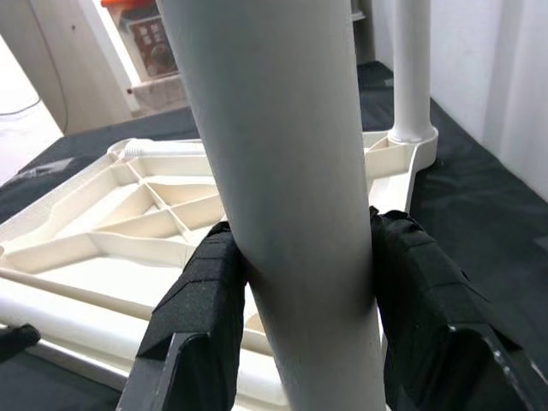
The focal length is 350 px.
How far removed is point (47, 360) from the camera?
0.284m

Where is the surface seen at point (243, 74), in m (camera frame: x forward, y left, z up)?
(0.062, 0.005, 0.022)

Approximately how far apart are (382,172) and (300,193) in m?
0.333

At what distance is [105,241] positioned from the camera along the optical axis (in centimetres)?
37.9

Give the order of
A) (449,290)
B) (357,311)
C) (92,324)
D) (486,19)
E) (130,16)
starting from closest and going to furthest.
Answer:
(449,290), (357,311), (92,324), (486,19), (130,16)

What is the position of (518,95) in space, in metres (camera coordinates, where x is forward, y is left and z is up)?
(0.317, -0.229, 0.095)

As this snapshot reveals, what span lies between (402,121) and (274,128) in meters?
0.350

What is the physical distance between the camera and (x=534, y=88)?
29.4cm

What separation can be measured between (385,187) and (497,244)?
119mm

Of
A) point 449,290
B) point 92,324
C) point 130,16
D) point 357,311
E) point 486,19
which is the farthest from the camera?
point 130,16

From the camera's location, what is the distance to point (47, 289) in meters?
0.304

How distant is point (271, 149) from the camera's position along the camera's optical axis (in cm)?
6.7

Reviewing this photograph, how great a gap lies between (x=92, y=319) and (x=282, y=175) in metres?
0.252

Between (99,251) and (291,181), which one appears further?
(99,251)

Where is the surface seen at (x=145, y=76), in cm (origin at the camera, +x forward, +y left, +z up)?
(114.7, 41.4, 40.5)

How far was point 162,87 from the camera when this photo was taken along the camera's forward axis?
3.711 feet

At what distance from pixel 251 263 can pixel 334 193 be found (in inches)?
1.05

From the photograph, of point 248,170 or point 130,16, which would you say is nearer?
point 248,170

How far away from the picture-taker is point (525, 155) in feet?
1.043

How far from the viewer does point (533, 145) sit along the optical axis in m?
0.305

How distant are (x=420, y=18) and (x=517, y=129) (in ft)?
0.458

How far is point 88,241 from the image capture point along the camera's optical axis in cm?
38.5
